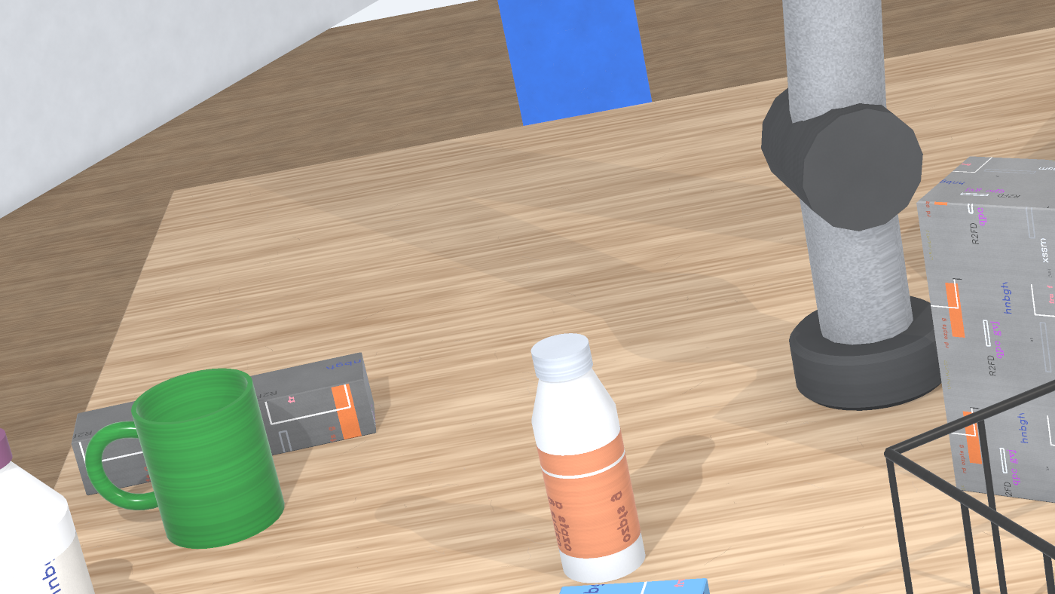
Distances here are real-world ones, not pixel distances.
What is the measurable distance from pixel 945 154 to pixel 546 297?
1.062 feet

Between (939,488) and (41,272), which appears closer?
(939,488)

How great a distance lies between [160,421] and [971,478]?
0.474 metres

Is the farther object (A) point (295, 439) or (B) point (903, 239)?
(B) point (903, 239)

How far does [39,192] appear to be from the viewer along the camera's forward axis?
492.5cm

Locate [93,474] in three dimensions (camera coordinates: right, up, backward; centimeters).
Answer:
(-25.3, -10.3, -138.4)

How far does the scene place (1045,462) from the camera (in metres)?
1.219

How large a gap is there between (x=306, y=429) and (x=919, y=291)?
39.7 centimetres

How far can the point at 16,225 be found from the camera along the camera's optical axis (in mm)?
4772

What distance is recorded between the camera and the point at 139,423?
1.352m

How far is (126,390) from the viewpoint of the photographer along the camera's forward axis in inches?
63.32

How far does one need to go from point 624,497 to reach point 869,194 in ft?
0.757

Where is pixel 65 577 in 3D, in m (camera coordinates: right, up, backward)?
(-0.232, -0.141, -1.192)

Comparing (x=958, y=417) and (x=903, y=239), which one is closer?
(x=958, y=417)

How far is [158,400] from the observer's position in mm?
1393

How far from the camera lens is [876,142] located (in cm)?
131.0

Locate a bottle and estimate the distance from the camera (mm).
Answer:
(584,463), 1216 mm

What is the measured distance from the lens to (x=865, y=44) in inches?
51.33
